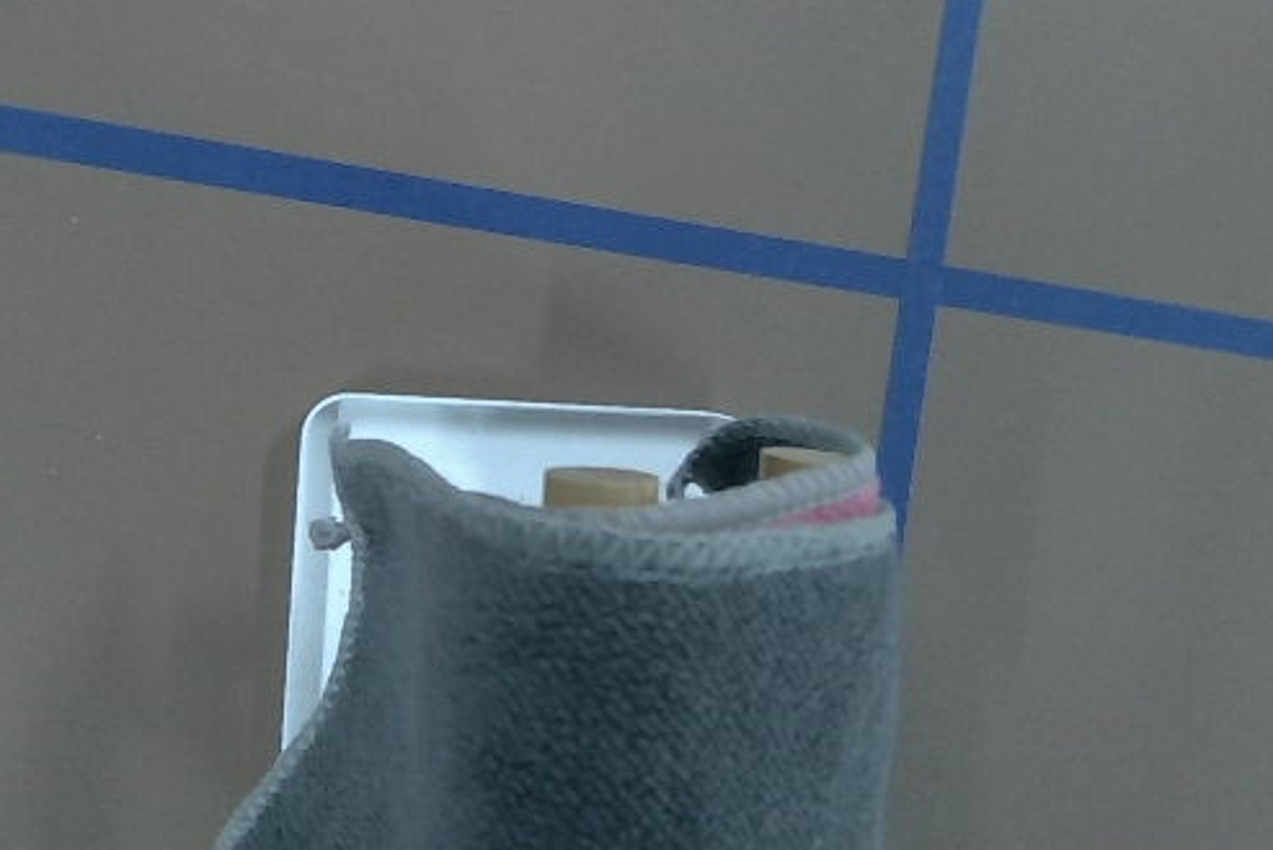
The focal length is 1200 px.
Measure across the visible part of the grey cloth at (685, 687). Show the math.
True size: about 9.0 cm
Edges: (326, 687), (894, 687)
Apparent size = 894 - 326 = 568 px
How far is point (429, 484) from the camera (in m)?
0.17
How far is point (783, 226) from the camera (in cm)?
29.0
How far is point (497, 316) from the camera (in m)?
0.28
